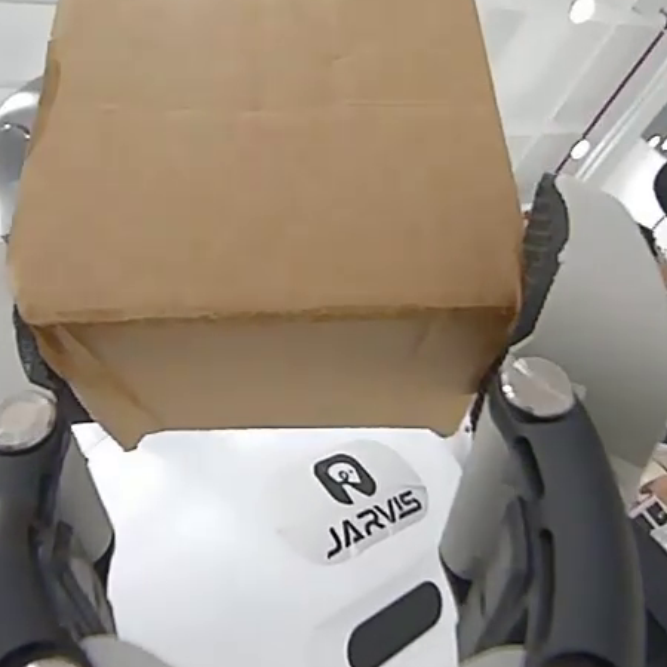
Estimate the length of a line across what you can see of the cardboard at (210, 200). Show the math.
Physical size ≈ 7.3 cm
Opposite edges: (16, 206), (514, 192)
Apparent size = √((514 − 16)² + (206 − 192)²) = 498 px
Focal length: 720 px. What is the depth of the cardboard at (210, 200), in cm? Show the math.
Distance = focal length × physical size ÷ apparent size = 720 × 7.3 ÷ 498 = 10.6 cm
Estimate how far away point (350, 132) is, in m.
0.11
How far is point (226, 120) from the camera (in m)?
0.11
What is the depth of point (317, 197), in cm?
10.6
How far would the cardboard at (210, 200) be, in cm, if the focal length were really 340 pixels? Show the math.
Distance = focal length × physical size ÷ apparent size = 340 × 7.3 ÷ 498 = 5.0 cm
